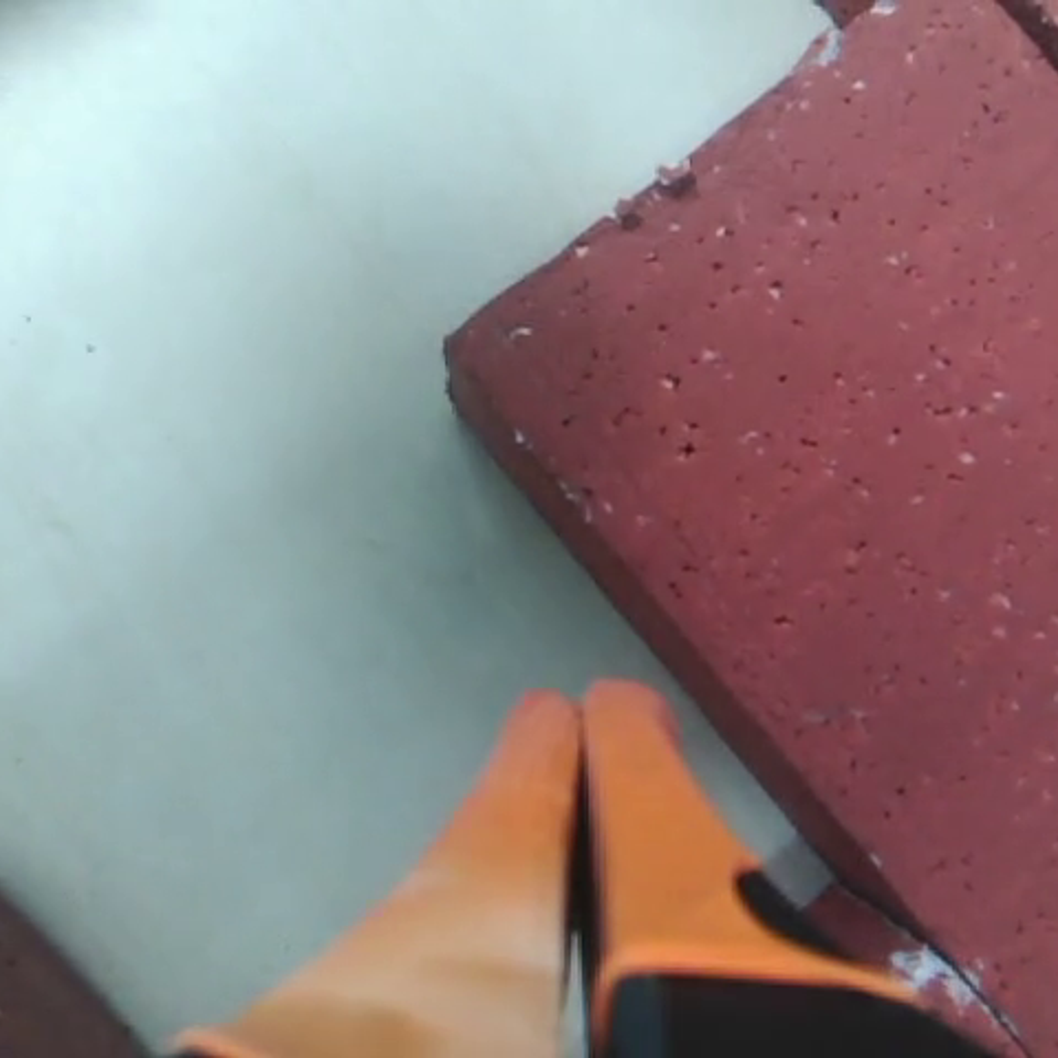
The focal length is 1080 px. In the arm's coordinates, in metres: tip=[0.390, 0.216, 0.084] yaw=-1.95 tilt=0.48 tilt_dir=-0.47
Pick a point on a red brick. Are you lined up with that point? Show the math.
Red brick: at (907, 417)
Where the gripper would land: (556, 700)
Offset right in the image ≈ 0.057 m
Offset up in the image ≈ 0.052 m
Image right, in the arm's axes = (cos(yaw), sin(yaw)) = (cos(-1.95), sin(-1.95)) = (-0.370, -0.929)
Image up, in the arm's axes = (-sin(yaw), cos(yaw)) = (0.929, -0.370)
Move = offset right × image right + offset up × image up = 0.057 × (-0.370, -0.929) + 0.052 × (0.929, -0.370) = (0.027, -0.072) m
Target = tip + move = (0.390, 0.216) + (0.027, -0.072) = (0.417, 0.144) m
Distance to move = √(0.027² + (-0.072)²) = 0.077 m
Lined up (within 0.02 m)? 0.077 ≥ 0.02, so no
